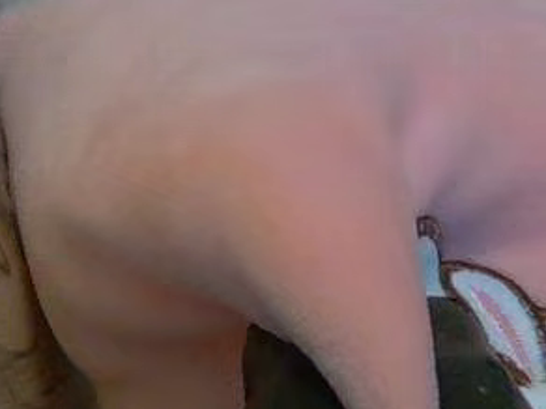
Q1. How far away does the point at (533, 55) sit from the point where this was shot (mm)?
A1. 128 mm.

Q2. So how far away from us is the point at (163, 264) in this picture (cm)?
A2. 8.6 cm.

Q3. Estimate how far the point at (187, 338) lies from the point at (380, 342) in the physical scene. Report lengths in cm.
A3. 3.8 cm.

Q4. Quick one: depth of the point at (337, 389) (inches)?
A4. 2.5 in.

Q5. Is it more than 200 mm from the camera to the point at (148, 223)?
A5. No.

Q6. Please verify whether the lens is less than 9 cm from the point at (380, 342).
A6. Yes.

